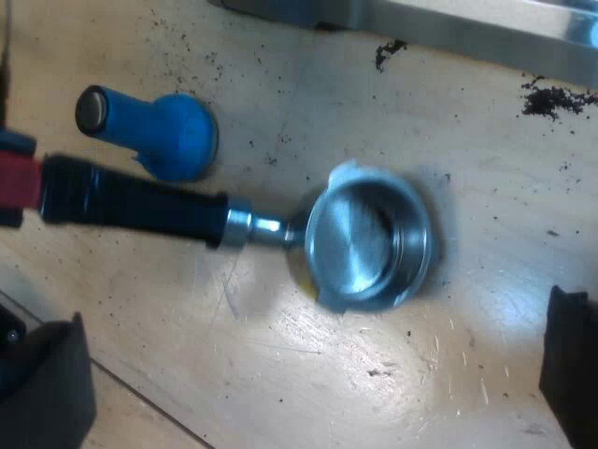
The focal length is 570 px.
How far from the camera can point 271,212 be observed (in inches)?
12.30

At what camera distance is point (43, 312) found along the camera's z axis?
0.377 meters

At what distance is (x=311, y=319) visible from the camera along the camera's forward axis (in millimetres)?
297

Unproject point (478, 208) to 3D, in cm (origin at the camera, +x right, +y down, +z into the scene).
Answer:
(7.9, -1.2, 26.5)

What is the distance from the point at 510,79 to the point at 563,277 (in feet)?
0.304

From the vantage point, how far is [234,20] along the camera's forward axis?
0.334 meters

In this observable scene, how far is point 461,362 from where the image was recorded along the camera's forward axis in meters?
0.263

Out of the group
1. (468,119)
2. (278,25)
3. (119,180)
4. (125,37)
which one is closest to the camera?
(119,180)

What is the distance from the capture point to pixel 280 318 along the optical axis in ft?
0.998

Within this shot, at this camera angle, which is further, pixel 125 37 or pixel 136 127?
pixel 125 37

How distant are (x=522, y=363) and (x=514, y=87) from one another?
124 mm

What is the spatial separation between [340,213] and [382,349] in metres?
0.070

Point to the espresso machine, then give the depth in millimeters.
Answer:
(467, 23), 224 millimeters

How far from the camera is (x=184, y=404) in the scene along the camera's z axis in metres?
0.325

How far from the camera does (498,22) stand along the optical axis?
0.216m

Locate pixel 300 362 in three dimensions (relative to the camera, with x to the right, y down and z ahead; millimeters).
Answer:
(-4, 67, 297)

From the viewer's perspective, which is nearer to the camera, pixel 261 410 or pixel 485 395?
pixel 485 395
